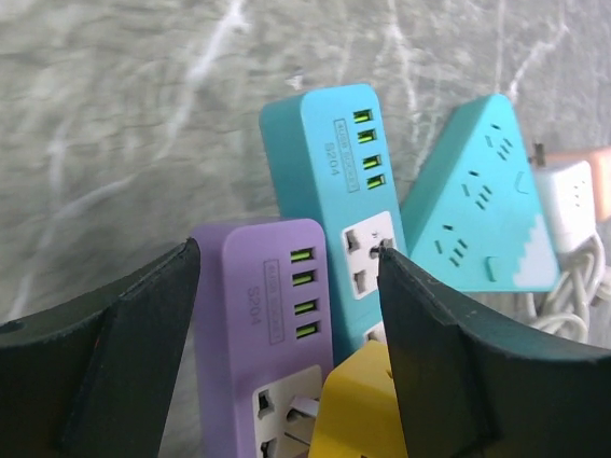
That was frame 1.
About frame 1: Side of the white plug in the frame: right.
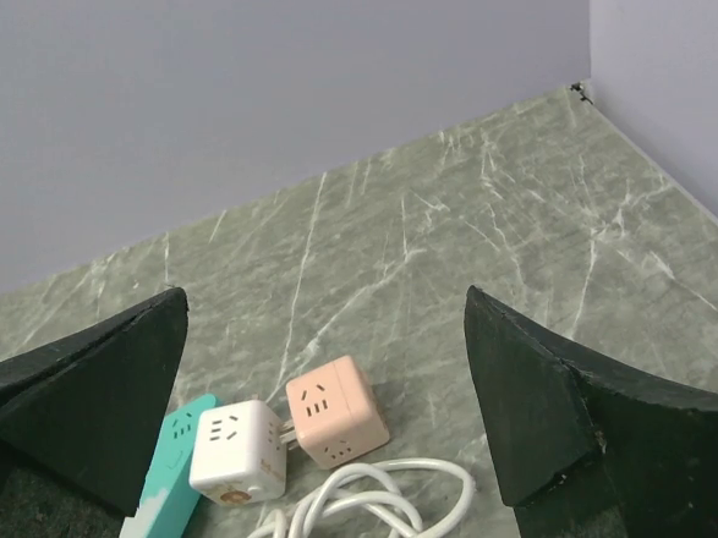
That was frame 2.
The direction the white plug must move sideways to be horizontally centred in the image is right.
